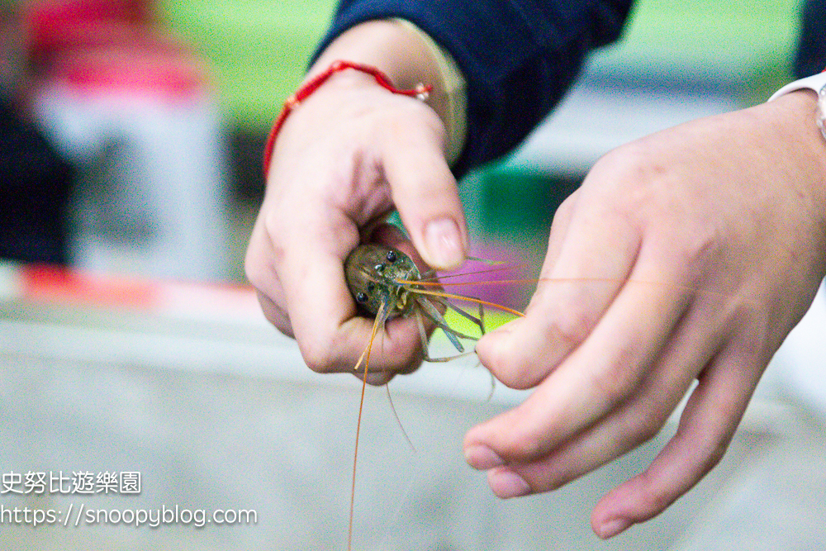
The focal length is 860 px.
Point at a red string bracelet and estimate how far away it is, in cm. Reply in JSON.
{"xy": [318, 83], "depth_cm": 32.8}
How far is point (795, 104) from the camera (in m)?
0.247
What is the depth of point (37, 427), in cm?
36.9
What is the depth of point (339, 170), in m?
0.295
